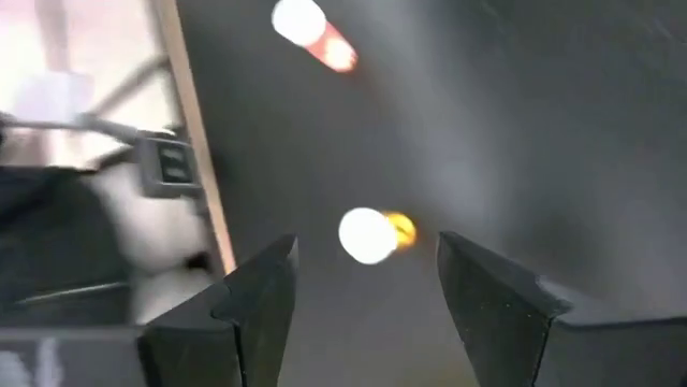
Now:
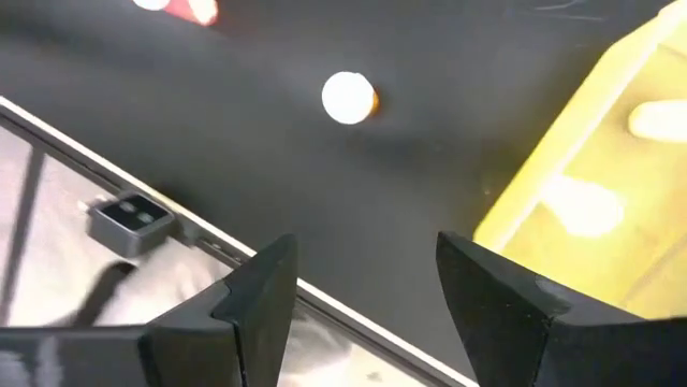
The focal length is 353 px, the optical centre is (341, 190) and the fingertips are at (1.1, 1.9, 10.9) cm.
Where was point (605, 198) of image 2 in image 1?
out of view
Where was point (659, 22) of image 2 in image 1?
out of view
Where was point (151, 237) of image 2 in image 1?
[170, 189]
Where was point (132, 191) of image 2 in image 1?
[190, 143]
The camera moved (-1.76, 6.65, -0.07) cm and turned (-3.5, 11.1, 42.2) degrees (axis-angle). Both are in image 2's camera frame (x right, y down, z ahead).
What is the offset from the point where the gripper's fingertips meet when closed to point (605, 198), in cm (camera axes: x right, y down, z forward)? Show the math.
Same point in image 1: out of view, so can't triangulate
Depth ≈ 17.6 cm
Right of the camera ≈ 13.4 cm
Down from the camera ≈ 0.4 cm
Offset = (right, down, depth) - fingertips = (13.4, 0.4, 17.6) - (1.1, 1.9, 10.9) = (12.3, -1.5, 6.7) cm
If I closed now, would that point be between the fingertips? no
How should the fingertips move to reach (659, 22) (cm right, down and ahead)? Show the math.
Same point in image 1: out of view, so can't triangulate
Depth ≈ 16.1 cm
Right of the camera ≈ 14.7 cm
Down from the camera ≈ -7.8 cm
Offset = (right, down, depth) - fingertips = (14.7, -7.8, 16.1) - (1.1, 1.9, 10.9) = (13.6, -9.7, 5.2) cm
If I closed now, would that point be between the fingertips? no
